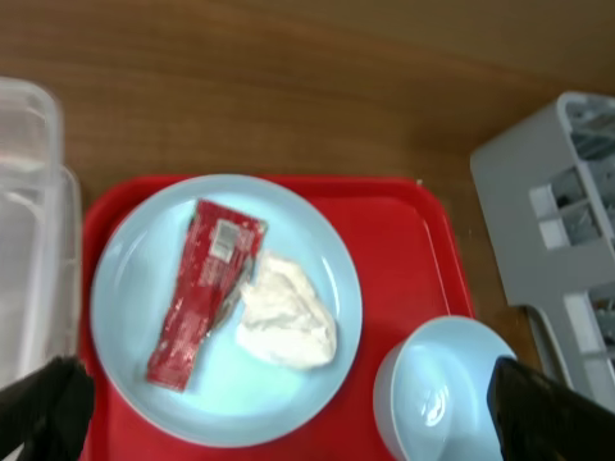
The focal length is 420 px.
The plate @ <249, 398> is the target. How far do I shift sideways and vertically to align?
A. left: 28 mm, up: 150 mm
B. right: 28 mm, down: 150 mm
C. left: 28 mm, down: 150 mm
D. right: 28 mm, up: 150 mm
C
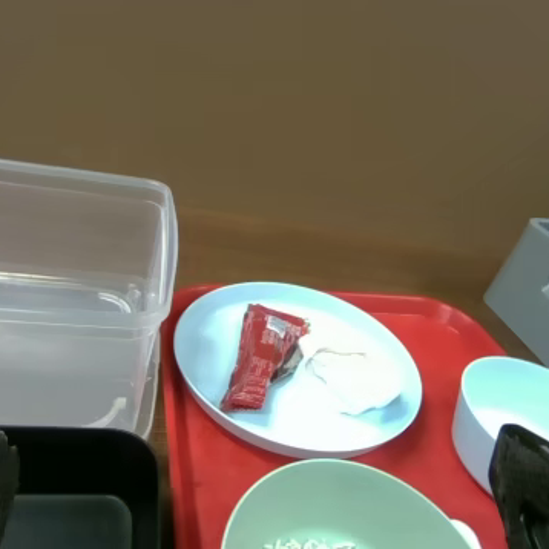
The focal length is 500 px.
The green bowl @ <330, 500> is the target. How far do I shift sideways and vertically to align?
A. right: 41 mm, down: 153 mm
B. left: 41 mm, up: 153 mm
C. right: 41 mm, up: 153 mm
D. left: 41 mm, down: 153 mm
A
